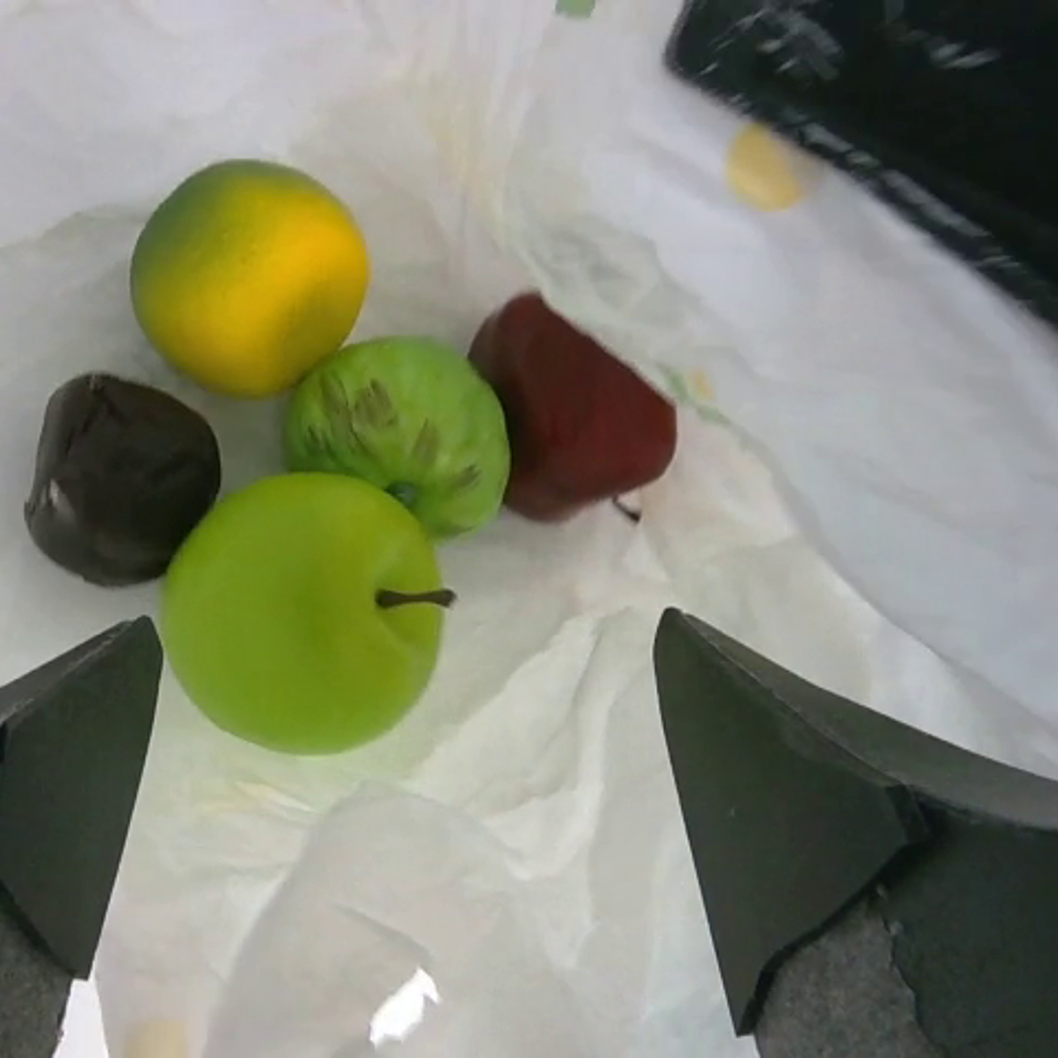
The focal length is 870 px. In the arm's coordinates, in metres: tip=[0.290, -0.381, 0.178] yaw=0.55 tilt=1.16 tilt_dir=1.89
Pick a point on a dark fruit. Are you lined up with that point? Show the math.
Dark fruit: at (128, 457)
Where the gripper would land if lowered straight down: (286, 664)
Offset right in the image ≈ -0.034 m
Offset up in the image ≈ 0.055 m
Image right, in the arm's axes = (cos(yaw), sin(yaw)) = (cos(0.55), sin(0.55)) = (0.853, 0.523)
Image up, in the arm's axes = (-sin(yaw), cos(yaw)) = (-0.523, 0.853)
Move = offset right × image right + offset up × image up = -0.034 × (0.853, 0.523) + 0.055 × (-0.523, 0.853) = (-0.058, 0.029) m
Target = tip + move = (0.290, -0.381) + (-0.058, 0.029) = (0.232, -0.352) m
Length of the move = √((-0.058)² + 0.029²) = 0.065 m
Lined up (within 0.02 m)? 0.065 ≥ 0.02, so no
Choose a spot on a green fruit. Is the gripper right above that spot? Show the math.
Green fruit: at (393, 413)
Where the gripper would land if lowered straight down: (286, 664)
Offset right in the image ≈ 0.034 m
Offset up in the image ≈ 0.072 m
Image right, in the arm's axes = (cos(yaw), sin(yaw)) = (cos(0.55), sin(0.55)) = (0.853, 0.523)
Image up, in the arm's axes = (-sin(yaw), cos(yaw)) = (-0.523, 0.853)
Move = offset right × image right + offset up × image up = 0.034 × (0.853, 0.523) + 0.072 × (-0.523, 0.853) = (-0.009, 0.079) m
Target = tip + move = (0.290, -0.381) + (-0.009, 0.079) = (0.281, -0.302) m
Length of the move = √((-0.009)² + 0.079²) = 0.080 m
Lined up (within 0.02 m)? 0.080 ≥ 0.02, so no
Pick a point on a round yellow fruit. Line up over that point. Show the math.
Round yellow fruit: at (252, 254)
Where the gripper would land if lowered straight down: (286, 664)
Offset right in the image ≈ -0.009 m
Offset up in the image ≈ 0.110 m
Image right, in the arm's axes = (cos(yaw), sin(yaw)) = (cos(0.55), sin(0.55)) = (0.853, 0.523)
Image up, in the arm's axes = (-sin(yaw), cos(yaw)) = (-0.523, 0.853)
Move = offset right × image right + offset up × image up = -0.009 × (0.853, 0.523) + 0.110 × (-0.523, 0.853) = (-0.065, 0.089) m
Target = tip + move = (0.290, -0.381) + (-0.065, 0.089) = (0.225, -0.292) m
Length of the move = √((-0.065)² + 0.089²) = 0.110 m
Already lined up (within 0.02 m)? 0.110 ≥ 0.02, so no
